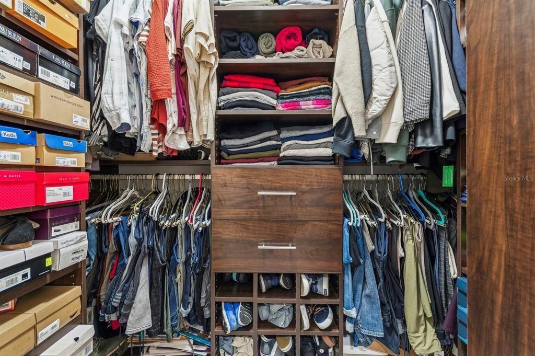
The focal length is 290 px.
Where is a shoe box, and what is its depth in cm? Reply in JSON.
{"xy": [61, 107], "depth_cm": 101.4}
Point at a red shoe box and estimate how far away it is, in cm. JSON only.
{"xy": [61, 187], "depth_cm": 102.0}
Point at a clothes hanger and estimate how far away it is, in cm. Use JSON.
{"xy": [409, 201], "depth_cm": 149.6}
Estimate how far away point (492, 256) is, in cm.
83.5
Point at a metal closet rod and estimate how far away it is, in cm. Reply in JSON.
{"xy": [150, 176], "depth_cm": 163.0}
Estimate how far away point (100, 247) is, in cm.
141.9
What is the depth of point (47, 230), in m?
1.008
